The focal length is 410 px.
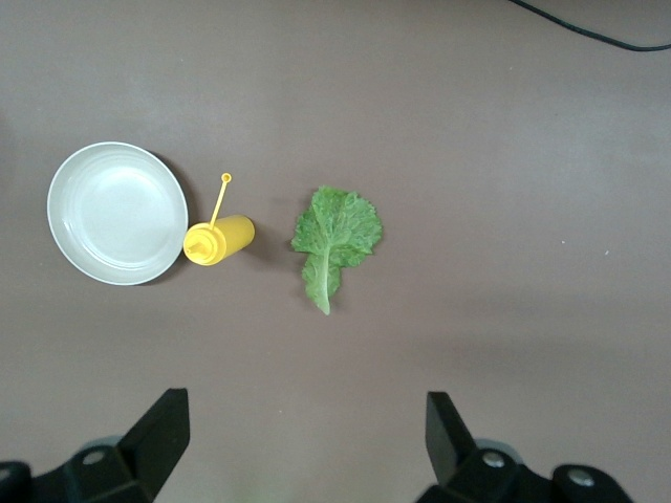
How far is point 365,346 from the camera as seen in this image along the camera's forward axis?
609mm

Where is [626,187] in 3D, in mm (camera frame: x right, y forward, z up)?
(401, 559, 92)

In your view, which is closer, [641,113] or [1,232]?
[641,113]

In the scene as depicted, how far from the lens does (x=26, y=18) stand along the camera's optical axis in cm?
54.4

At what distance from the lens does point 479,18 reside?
0.529 meters

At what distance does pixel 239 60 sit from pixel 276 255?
271 mm

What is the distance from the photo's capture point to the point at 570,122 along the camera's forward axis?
1.795 feet

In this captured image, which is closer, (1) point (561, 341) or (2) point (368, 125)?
(2) point (368, 125)

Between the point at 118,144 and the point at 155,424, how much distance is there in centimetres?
52.5

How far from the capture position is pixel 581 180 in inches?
22.02

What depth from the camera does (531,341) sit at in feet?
1.968

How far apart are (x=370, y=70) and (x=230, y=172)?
0.237 m

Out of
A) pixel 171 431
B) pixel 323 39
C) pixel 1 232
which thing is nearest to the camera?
pixel 171 431

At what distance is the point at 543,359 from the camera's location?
60.4 centimetres

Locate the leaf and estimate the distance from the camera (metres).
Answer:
(336, 242), 0.559 metres

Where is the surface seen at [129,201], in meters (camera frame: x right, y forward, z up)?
(-0.298, 0.576, 0.074)

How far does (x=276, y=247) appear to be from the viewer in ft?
1.930

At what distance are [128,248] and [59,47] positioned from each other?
0.287m
